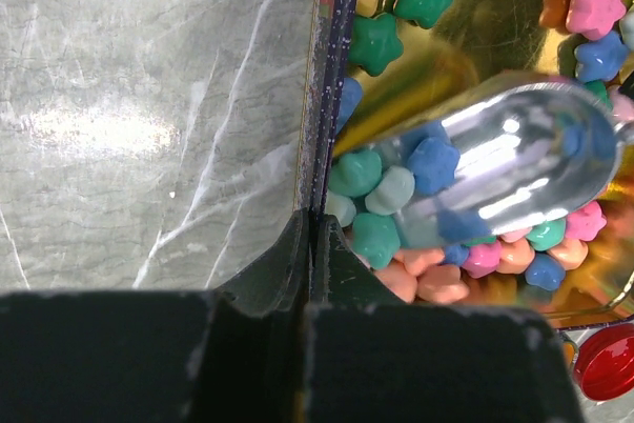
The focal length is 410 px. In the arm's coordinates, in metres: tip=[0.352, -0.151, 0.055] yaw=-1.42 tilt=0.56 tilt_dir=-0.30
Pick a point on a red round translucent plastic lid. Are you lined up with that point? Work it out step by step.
Red round translucent plastic lid: pixel (617, 357)
Where the gripper would land: (299, 180)
Error right in the picture ≈ 0.235 m
Error up in the picture ≈ -0.165 m
Picture right, in the arm's axes = (cos(yaw), sin(yaw)) = (cos(-1.42), sin(-1.42)) = (0.150, -0.989)
Picture up, in the arm's axes = (-sin(yaw), cos(yaw)) = (0.989, 0.150)
Move = error right · picture right + error up · picture up = 0.235 · (0.150, -0.989) + (-0.165) · (0.989, 0.150) = (-0.128, -0.257) m
New position = tip + move = (0.352, -0.151) + (-0.128, -0.257) = (0.224, -0.408) m
Length of the move = √((-0.128)² + (-0.257)²) = 0.287 m
Lined up (within 0.02 m)? 0.287 ≥ 0.02, so no
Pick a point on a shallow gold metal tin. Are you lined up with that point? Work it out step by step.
Shallow gold metal tin: pixel (489, 34)
Where the gripper would land: (299, 180)
Error right in the picture ≈ 0.083 m
Error up in the picture ≈ 0.062 m
Picture right, in the arm's axes = (cos(yaw), sin(yaw)) = (cos(-1.42), sin(-1.42)) = (0.150, -0.989)
Picture up, in the arm's axes = (-sin(yaw), cos(yaw)) = (0.989, 0.150)
Move = error right · picture right + error up · picture up = 0.083 · (0.150, -0.989) + 0.062 · (0.989, 0.150) = (0.074, -0.073) m
New position = tip + move = (0.352, -0.151) + (0.074, -0.073) = (0.426, -0.224) m
Length of the move = √(0.074² + (-0.073)²) = 0.104 m
Lined up (within 0.02 m)? 0.104 ≥ 0.02, so no
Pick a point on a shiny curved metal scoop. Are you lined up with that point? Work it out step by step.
Shiny curved metal scoop: pixel (540, 144)
Where the gripper would land: (299, 180)
Error right in the picture ≈ 0.075 m
Error up in the picture ≈ 0.029 m
Picture right, in the arm's axes = (cos(yaw), sin(yaw)) = (cos(-1.42), sin(-1.42)) = (0.150, -0.989)
Picture up, in the arm's axes = (-sin(yaw), cos(yaw)) = (0.989, 0.150)
Move = error right · picture right + error up · picture up = 0.075 · (0.150, -0.989) + 0.029 · (0.989, 0.150) = (0.040, -0.070) m
New position = tip + move = (0.352, -0.151) + (0.040, -0.070) = (0.392, -0.221) m
Length of the move = √(0.040² + (-0.070)²) = 0.081 m
Lined up (within 0.02 m)? 0.081 ≥ 0.02, so no
